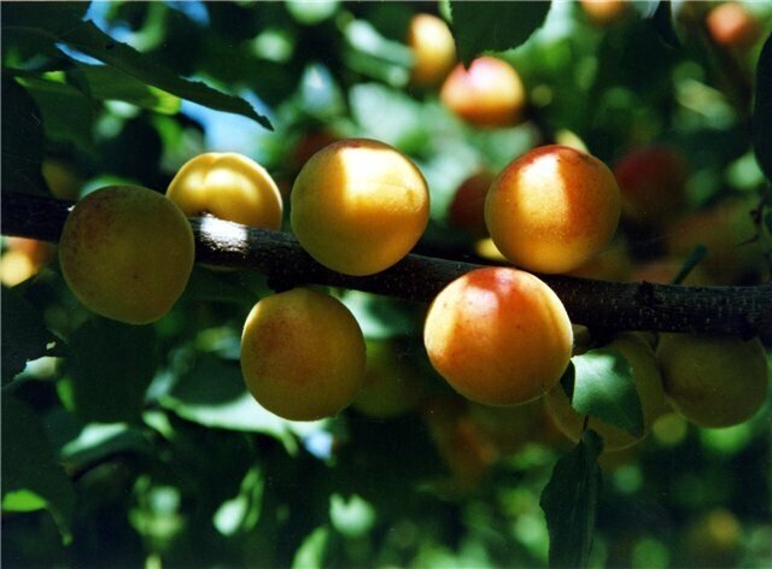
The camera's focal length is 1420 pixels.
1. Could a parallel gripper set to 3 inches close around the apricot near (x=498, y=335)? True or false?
True.
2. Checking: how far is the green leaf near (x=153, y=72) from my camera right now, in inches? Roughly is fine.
The distance from the camera to the green leaf near (x=153, y=72) comes out to 17 inches.
